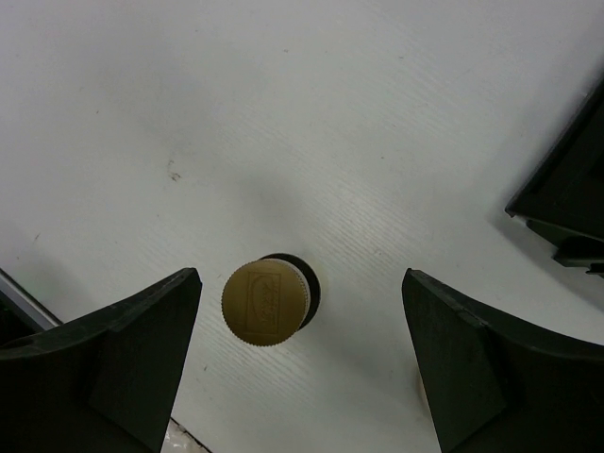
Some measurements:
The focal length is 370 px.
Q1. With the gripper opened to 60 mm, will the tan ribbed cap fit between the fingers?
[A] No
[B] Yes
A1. [B]

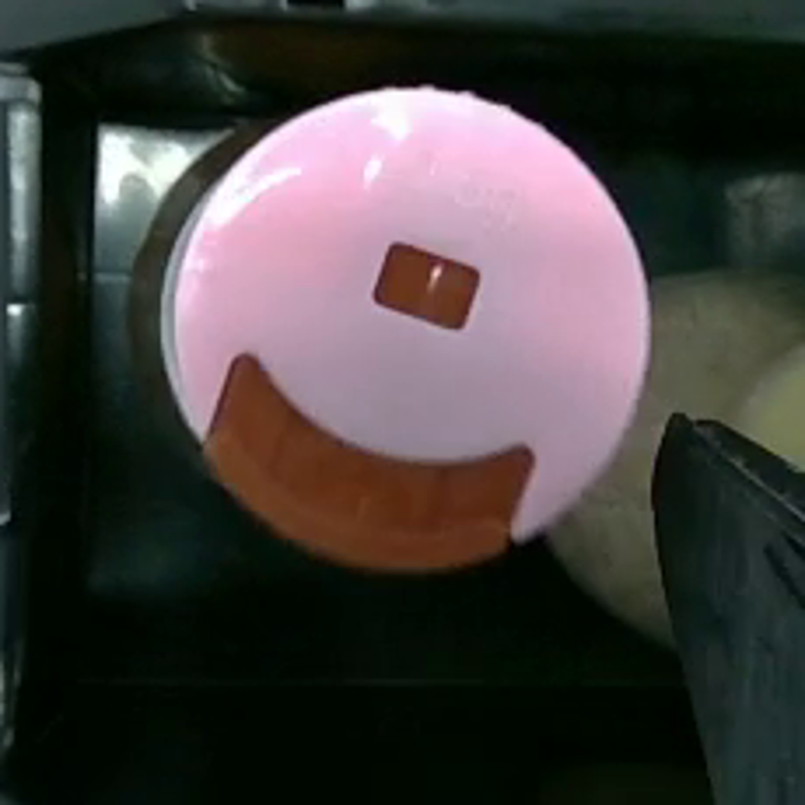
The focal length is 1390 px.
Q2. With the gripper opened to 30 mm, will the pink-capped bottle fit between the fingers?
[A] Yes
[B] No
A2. [B]

